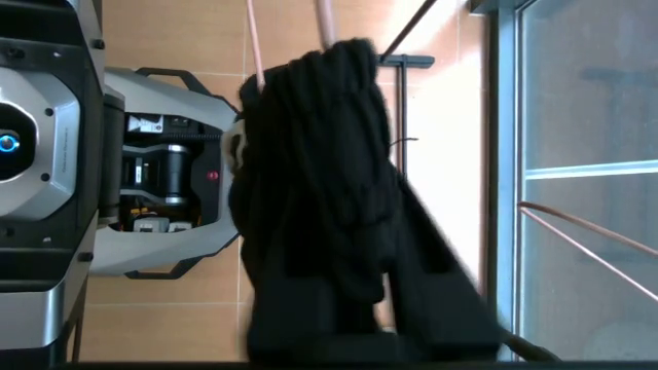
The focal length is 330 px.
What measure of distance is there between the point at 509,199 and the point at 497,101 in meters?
0.372

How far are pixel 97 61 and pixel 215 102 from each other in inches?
26.37

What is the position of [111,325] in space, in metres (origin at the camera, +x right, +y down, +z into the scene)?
(-0.774, 0.505, 1.152)

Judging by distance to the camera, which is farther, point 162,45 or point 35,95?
point 162,45

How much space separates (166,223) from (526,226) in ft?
4.194

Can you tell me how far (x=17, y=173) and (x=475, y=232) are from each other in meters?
1.277

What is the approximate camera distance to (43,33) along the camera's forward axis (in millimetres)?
322

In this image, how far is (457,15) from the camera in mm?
1237

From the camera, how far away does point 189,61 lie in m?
1.266

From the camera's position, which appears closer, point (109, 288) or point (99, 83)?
point (99, 83)

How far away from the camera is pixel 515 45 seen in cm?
122.5

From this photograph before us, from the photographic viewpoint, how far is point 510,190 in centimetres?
124.9

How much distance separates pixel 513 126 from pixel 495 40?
328mm

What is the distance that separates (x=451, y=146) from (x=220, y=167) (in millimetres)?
822

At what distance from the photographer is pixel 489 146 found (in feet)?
4.130

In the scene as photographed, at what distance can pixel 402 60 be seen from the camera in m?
1.207

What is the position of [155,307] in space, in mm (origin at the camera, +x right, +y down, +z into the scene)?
(-628, 450, 1177)

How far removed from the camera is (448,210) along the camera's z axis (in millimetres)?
1234

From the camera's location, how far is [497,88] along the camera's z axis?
122.2cm

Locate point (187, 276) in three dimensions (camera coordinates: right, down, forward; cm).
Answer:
(-52.7, 34.8, 121.5)

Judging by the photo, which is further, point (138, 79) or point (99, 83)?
point (138, 79)
